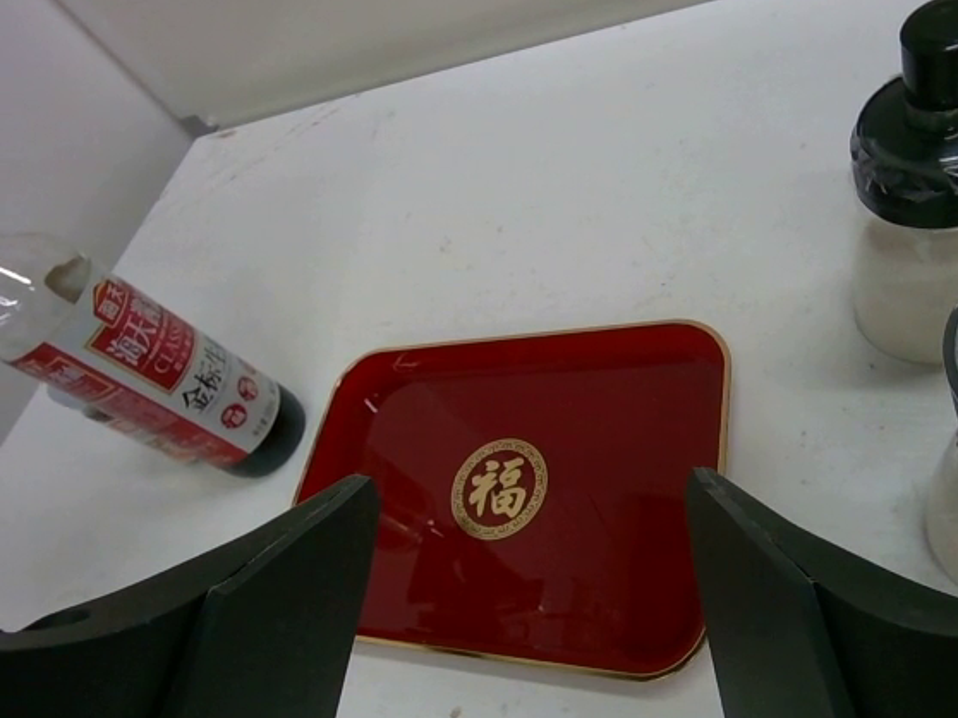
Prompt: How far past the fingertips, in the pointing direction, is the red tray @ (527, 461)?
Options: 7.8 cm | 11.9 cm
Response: 11.9 cm

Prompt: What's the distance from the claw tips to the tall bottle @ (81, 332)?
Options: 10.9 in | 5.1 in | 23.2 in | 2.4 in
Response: 10.9 in

